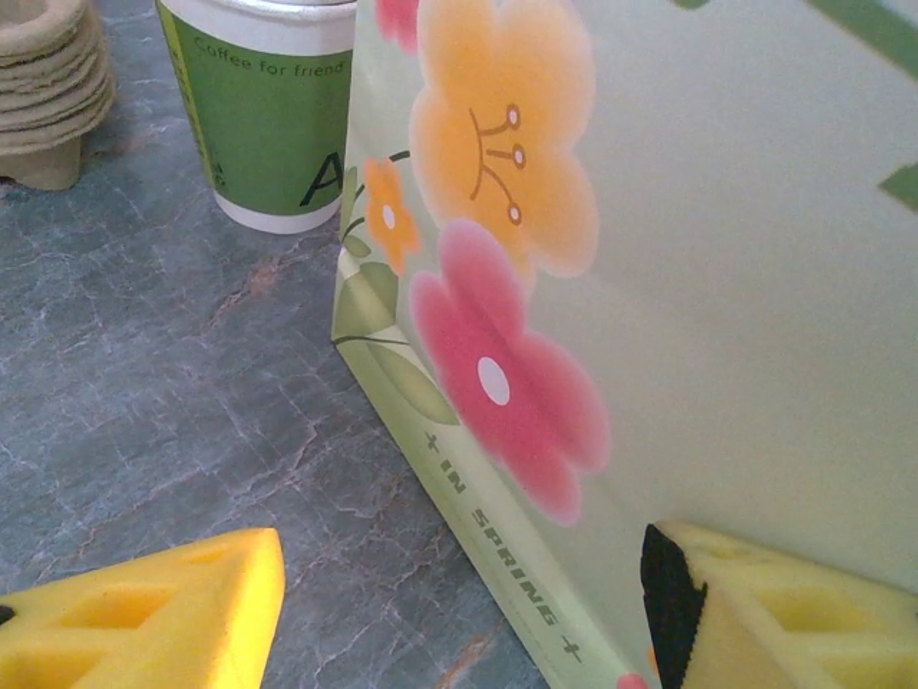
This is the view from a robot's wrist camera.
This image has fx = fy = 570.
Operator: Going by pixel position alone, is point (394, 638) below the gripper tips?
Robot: Yes
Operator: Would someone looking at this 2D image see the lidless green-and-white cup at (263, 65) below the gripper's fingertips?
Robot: No
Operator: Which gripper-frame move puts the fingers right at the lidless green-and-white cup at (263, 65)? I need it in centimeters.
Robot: Left 6.4 cm; up 7.5 cm; forward 13.2 cm
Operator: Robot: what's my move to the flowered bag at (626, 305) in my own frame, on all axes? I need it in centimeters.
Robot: Right 2.6 cm; up 3.9 cm; forward 1.4 cm
